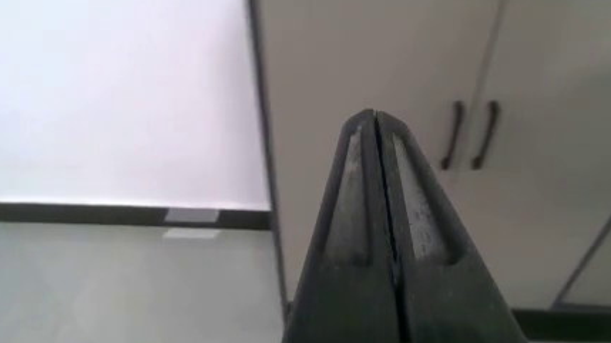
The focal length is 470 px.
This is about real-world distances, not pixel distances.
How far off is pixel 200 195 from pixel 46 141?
0.983 feet

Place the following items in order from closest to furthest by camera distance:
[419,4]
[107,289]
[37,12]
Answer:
[419,4]
[37,12]
[107,289]

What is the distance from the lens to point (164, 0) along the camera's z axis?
0.65 metres

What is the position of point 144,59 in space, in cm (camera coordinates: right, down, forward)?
(-24.7, -17.4, 72.5)

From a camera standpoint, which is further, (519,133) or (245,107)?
(245,107)

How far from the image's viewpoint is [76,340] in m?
0.92

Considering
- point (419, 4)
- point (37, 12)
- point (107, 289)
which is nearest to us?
point (419, 4)

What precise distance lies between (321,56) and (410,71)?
0.09 meters

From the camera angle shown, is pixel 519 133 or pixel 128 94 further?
pixel 128 94

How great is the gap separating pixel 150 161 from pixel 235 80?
0.28 metres

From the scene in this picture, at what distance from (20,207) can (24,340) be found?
27.9 centimetres

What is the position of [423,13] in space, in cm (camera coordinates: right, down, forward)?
(10.5, -14.0, 39.7)

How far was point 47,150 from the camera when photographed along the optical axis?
90.8cm

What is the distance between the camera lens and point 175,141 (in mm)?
867

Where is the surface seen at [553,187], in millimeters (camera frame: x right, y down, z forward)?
(300, 19, 543)

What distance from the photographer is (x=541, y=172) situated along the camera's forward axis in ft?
1.71

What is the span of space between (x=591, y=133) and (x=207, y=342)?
2.441 ft

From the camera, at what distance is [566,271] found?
2.270ft

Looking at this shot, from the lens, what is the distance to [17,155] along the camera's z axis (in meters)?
0.93

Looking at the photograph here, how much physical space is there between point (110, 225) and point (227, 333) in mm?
367

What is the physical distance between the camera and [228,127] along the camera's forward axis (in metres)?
0.83

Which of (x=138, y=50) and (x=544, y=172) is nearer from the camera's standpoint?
(x=544, y=172)

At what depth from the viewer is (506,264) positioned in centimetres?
67.2
